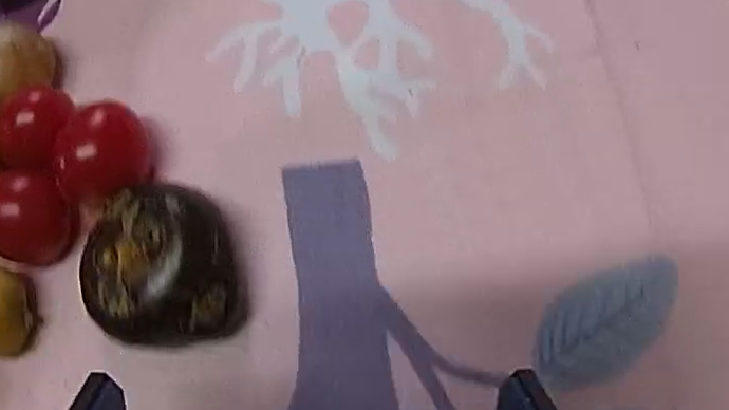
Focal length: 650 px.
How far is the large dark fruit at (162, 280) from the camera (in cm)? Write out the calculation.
Physical size: about 4.4 cm
Endpoints: (147, 184), (173, 347)
Size in the image = sqrt((173 - 147)^2 + (347 - 184)^2) = 165 px
Depth = focal length * physical size / size in the image = 650 * 4.4 / 165 = 17.3 cm
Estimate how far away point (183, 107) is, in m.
0.209
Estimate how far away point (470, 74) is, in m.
0.189
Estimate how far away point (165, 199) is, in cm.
16.8
